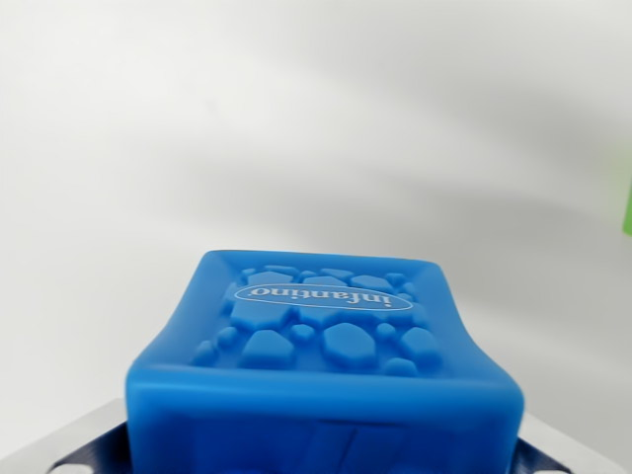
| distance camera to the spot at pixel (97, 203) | 25.3 centimeters |
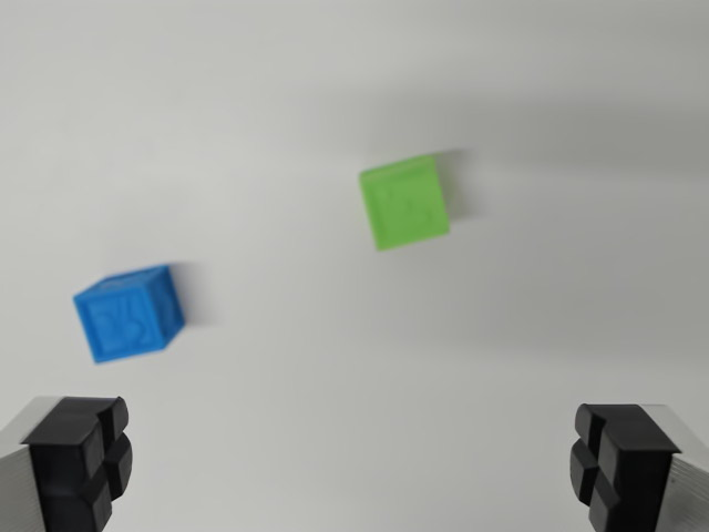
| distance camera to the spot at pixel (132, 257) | 45.2 centimeters |
